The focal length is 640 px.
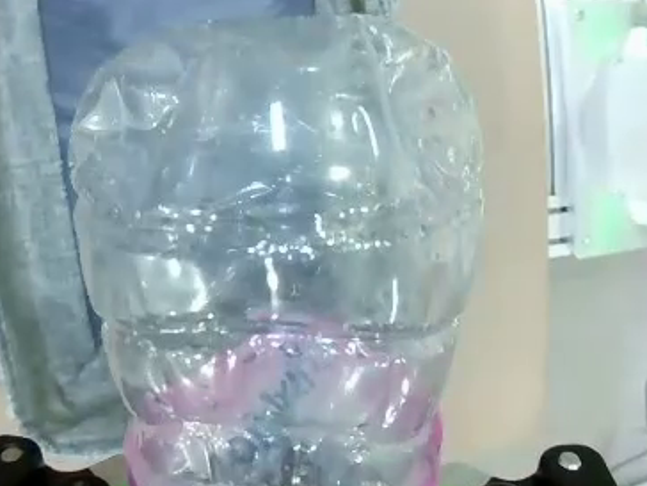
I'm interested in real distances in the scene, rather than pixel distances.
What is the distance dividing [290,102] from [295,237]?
1.9cm

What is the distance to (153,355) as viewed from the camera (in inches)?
3.49

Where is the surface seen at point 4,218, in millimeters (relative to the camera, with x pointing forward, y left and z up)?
(321, 172, 14)

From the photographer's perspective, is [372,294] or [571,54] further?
[571,54]

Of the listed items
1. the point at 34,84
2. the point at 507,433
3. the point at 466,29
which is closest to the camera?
the point at 34,84

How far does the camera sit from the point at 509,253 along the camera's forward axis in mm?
424

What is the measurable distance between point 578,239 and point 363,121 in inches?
21.87

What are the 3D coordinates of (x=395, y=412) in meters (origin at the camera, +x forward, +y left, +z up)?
(0.091, -0.011, -0.024)

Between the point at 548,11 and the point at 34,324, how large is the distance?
19.06 inches

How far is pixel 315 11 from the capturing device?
1.176 feet

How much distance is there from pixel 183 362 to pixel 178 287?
11 mm

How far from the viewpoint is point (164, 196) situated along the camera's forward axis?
8.6 centimetres

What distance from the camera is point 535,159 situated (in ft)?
1.352

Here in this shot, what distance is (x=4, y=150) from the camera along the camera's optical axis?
1.071ft

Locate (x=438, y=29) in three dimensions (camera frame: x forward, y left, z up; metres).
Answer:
(0.380, -0.072, 0.130)

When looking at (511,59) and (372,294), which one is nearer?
(372,294)

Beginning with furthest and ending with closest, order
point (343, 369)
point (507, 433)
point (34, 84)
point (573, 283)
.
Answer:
point (573, 283) → point (507, 433) → point (34, 84) → point (343, 369)

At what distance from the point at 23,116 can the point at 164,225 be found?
0.297 m

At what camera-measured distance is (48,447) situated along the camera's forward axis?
0.304 meters

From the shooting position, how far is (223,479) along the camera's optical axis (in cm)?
8.6

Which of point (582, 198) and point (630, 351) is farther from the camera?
point (630, 351)

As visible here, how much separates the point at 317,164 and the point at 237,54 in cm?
2.1

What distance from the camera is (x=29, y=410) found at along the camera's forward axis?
1.006ft
